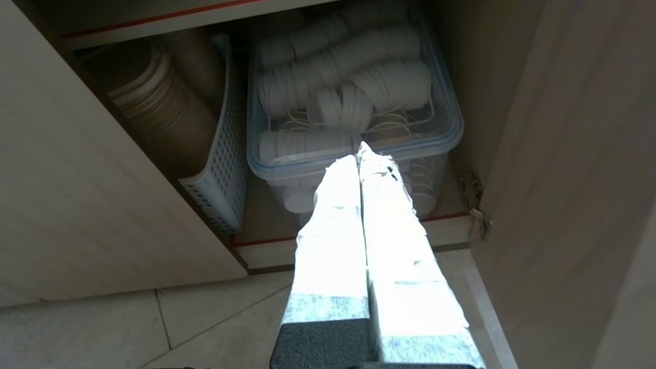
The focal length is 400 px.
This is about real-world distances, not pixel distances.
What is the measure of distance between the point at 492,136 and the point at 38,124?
0.50 meters

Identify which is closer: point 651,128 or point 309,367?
point 309,367

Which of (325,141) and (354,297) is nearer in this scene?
(354,297)

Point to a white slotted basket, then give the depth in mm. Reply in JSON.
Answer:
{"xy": [221, 172], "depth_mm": 652}

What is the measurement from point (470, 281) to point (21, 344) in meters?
0.88

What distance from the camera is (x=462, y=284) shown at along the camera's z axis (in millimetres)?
711

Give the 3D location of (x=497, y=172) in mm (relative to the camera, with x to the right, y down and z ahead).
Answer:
(215, -16, 500)

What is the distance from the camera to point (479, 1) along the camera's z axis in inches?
17.79

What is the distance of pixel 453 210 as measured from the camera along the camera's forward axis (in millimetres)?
673

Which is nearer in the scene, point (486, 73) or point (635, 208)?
point (635, 208)

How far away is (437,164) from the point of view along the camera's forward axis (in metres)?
0.57

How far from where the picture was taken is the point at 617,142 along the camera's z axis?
10.73 inches

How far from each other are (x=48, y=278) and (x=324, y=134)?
1.763 feet

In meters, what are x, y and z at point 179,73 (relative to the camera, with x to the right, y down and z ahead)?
(-0.227, -0.171, 0.605)

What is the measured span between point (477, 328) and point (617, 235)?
1.400 ft

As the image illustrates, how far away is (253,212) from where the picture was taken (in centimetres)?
75.9

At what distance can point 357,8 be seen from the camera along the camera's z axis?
71.3 centimetres

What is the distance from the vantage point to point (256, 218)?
75.0 centimetres

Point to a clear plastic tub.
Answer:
(351,145)
